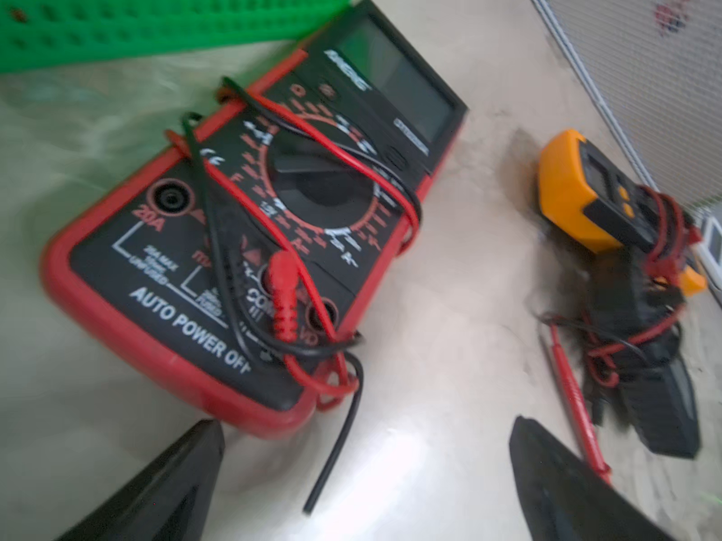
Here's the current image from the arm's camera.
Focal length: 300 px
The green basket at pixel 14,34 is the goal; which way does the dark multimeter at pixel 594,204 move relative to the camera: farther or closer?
Closer

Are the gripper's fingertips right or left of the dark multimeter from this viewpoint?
Left

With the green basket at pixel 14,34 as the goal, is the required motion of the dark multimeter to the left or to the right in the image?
Left

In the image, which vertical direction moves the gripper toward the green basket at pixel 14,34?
Up

